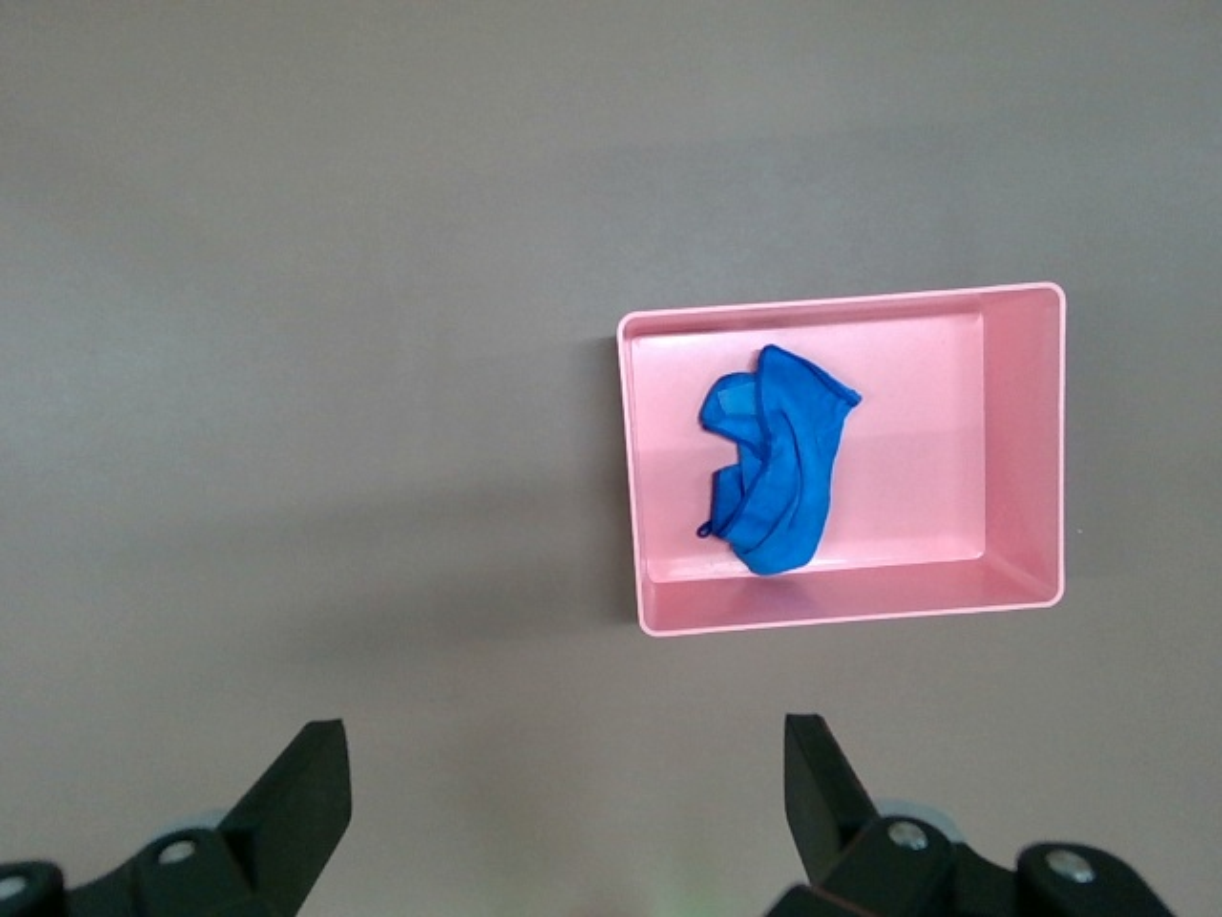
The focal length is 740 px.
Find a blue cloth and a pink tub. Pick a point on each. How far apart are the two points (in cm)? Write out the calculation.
Blue cloth: at (783, 411), depth ≈ 60.6 cm
Pink tub: at (948, 486), depth ≈ 64.2 cm
Difference in the image plane ≈ 16.4 cm
Depth difference = 64.2 − 60.6 = 3.6 cm
Distance = √(difference in the image plane² + depth difference²) = √(16.4² + 3.6²) = 16.8 cm
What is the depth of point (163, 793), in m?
0.688
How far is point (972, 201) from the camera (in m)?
0.607
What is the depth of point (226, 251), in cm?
61.7
